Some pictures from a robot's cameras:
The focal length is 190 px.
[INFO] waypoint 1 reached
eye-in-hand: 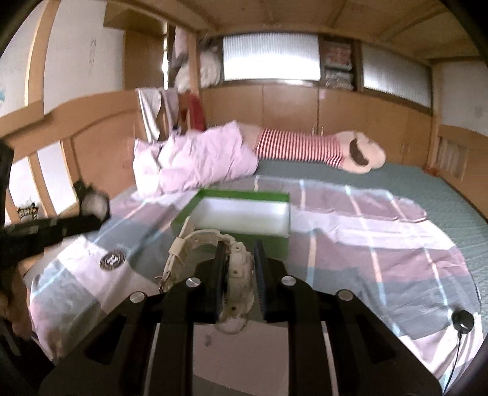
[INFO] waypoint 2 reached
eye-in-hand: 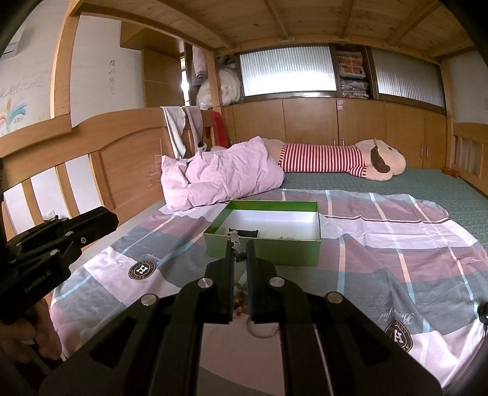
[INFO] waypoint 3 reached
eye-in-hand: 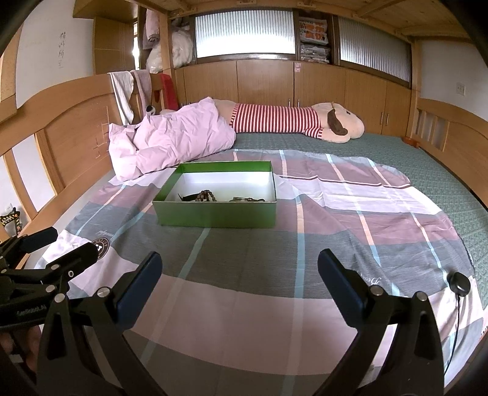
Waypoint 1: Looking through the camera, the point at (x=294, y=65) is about 41 inches away.
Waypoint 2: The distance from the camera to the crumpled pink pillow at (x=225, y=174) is 31 inches.
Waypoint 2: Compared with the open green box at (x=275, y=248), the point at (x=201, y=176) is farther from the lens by 16 inches.
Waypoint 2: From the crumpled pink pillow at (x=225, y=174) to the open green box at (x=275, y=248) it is 18 inches.
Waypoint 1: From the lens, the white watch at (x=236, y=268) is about 4 inches away.
